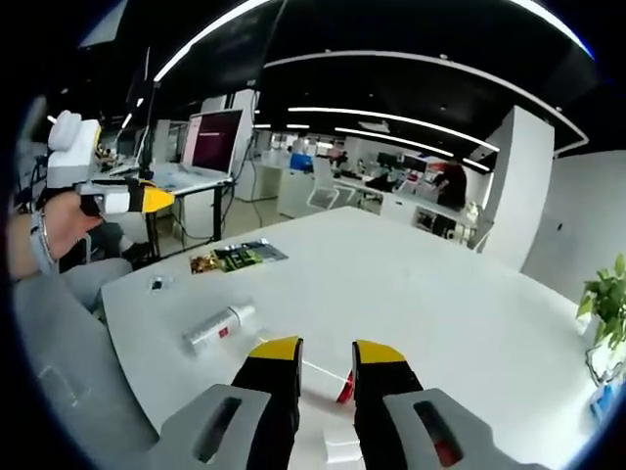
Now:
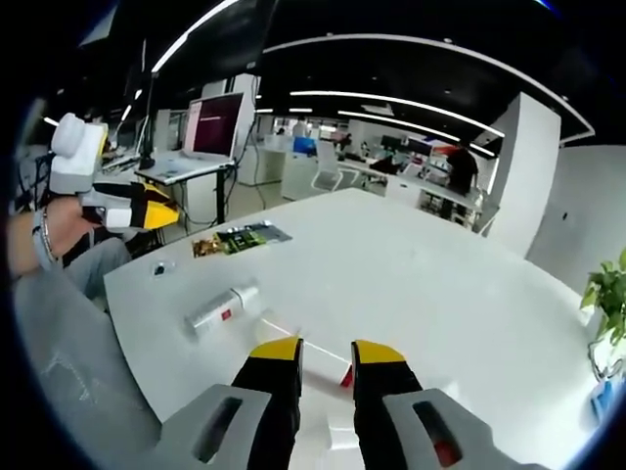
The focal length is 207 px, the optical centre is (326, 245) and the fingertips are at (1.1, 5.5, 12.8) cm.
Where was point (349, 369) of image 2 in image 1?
[346, 383]
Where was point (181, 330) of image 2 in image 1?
[179, 346]
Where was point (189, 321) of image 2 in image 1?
[187, 338]
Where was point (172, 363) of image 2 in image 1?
[170, 378]
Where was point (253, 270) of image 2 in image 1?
[250, 289]
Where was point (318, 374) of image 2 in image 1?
[315, 392]
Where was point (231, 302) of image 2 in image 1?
[228, 320]
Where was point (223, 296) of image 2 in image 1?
[221, 314]
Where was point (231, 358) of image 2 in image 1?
[228, 374]
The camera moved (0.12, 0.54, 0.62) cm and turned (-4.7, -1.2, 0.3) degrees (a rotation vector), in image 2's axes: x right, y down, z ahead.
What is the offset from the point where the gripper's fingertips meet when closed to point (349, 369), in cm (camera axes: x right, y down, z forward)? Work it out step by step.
In image 1: (346, 383)
Lens distortion: too large to triangulate
Depth ≈ 20.9 cm
Right of the camera ≈ 2.7 cm
Down from the camera ≈ 14.4 cm
From the fingertips = (right, down, depth) - fingertips = (2.7, 14.4, 20.9) - (1.1, 5.5, 12.8) = (1.6, 8.9, 8.1) cm
Would closing now pinch that exact spot? no
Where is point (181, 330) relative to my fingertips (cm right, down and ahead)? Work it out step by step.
In image 1: (179, 346)
Lens distortion: too large to triangulate
Depth ≈ 20.7 cm
Right of the camera ≈ -19.1 cm
Down from the camera ≈ 11.3 cm
From the fingertips = (right, down, depth) - fingertips = (-19.1, 11.3, 20.7) - (1.1, 5.5, 12.8) = (-20.2, 5.8, 7.9) cm
Would closing now pinch that exact spot? no
